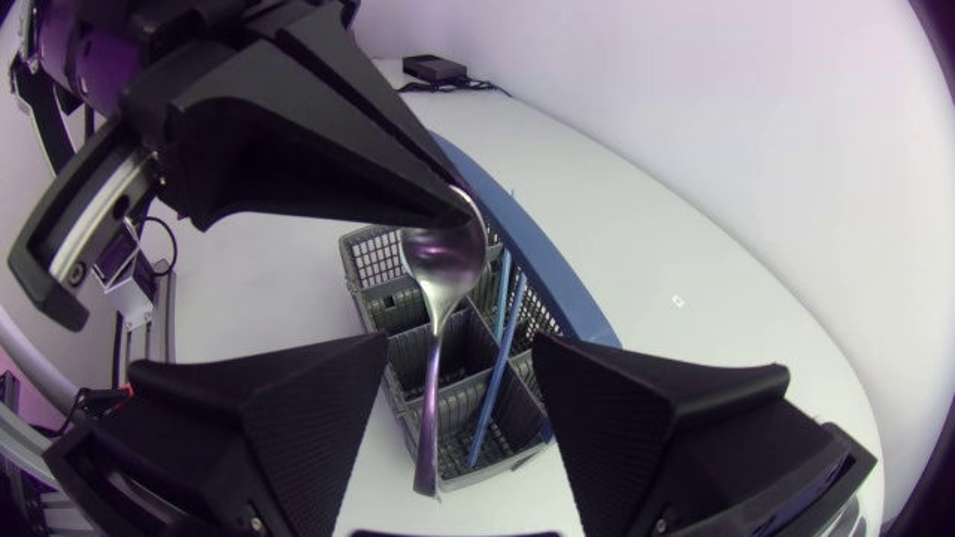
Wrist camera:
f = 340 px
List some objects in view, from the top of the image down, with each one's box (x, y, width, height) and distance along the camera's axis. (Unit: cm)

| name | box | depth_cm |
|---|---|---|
| black box | [403, 55, 64, 29] | 92.9 |
| gray plastic cutlery basket | [339, 225, 221, 266] | 27.7 |
| blue chopstick | [467, 273, 60, 194] | 20.6 |

